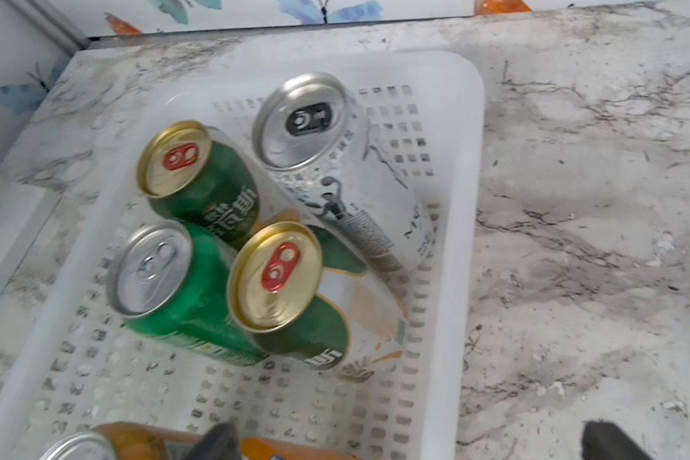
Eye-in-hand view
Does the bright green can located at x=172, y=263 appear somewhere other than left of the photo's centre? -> no
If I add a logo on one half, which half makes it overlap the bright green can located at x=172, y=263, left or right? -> left
